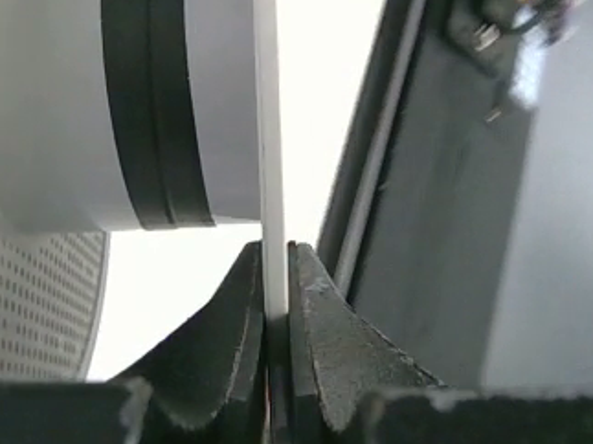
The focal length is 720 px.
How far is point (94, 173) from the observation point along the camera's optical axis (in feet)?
0.514

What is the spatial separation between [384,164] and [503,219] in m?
0.119

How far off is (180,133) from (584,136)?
1.727 ft

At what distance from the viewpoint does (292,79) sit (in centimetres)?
40.4

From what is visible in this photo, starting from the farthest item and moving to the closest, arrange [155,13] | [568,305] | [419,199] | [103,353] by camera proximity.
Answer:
[568,305]
[419,199]
[103,353]
[155,13]

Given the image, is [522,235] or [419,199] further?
[522,235]

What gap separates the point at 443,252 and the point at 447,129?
0.083 meters

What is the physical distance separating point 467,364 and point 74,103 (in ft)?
1.295

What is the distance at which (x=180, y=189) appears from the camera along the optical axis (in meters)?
0.163

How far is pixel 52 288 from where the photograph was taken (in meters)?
0.171

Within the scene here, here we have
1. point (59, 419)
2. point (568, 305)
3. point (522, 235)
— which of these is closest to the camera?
point (59, 419)

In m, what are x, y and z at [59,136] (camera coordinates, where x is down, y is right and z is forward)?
(-0.018, -0.050, 0.151)

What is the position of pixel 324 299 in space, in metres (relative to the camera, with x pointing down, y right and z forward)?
(0.012, 0.004, 0.109)

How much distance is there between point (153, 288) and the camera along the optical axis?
34.5 cm

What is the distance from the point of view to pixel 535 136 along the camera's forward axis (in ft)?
1.822

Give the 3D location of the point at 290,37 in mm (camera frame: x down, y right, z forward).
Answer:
(-105, -3, 404)

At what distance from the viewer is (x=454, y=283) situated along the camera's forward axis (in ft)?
1.587

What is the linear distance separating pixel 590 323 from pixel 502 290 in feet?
0.415

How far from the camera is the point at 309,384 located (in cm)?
7.9

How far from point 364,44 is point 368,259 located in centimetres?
13.3

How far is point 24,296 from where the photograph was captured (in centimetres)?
16.0

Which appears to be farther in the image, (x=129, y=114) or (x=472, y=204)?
(x=472, y=204)
